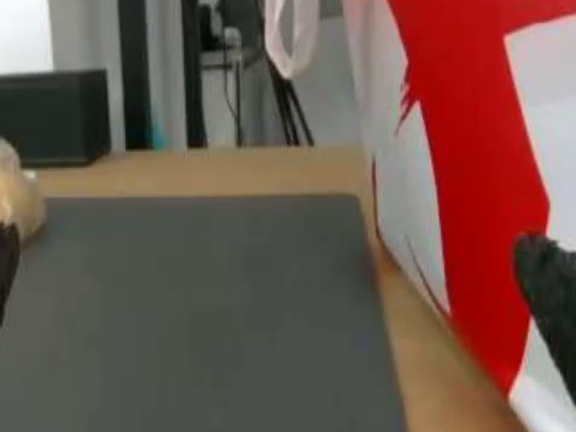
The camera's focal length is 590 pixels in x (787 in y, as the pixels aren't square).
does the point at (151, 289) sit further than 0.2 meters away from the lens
yes

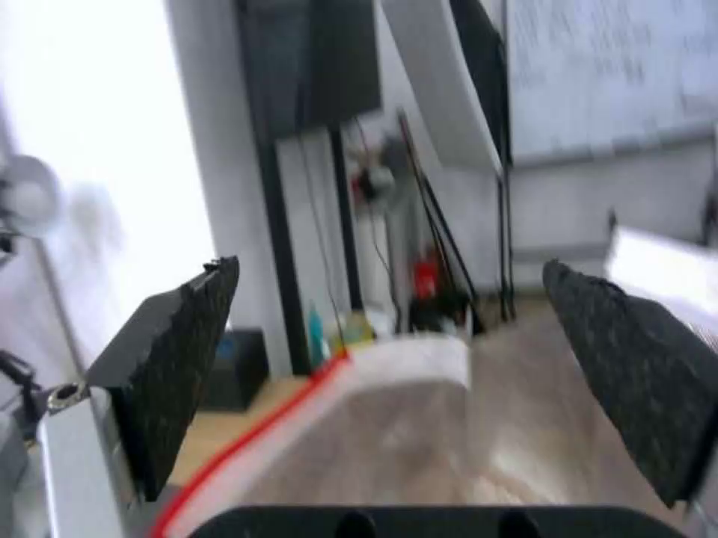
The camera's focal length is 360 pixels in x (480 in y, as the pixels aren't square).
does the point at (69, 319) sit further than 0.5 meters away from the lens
yes

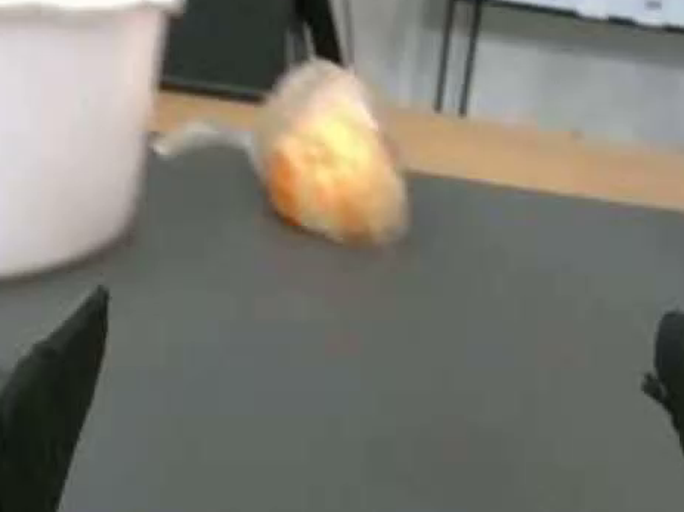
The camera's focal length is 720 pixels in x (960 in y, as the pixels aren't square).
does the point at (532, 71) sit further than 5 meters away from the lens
no

